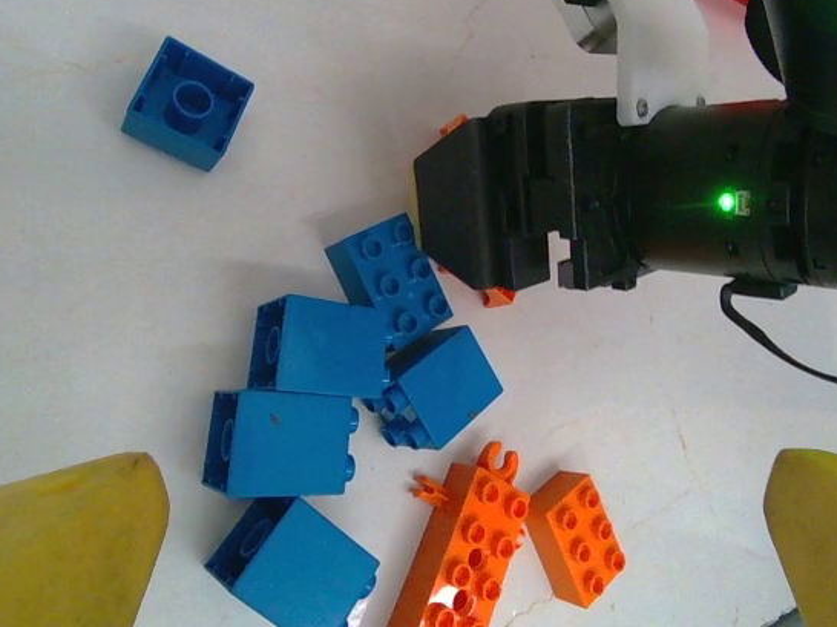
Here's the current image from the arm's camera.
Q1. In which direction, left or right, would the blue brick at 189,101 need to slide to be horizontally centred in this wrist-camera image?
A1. Right.

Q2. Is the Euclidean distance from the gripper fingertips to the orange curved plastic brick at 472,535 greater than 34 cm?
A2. Nope.

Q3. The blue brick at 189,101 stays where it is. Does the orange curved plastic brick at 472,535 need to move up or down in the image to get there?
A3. Up.

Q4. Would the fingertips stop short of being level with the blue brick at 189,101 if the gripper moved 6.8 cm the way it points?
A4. Yep.

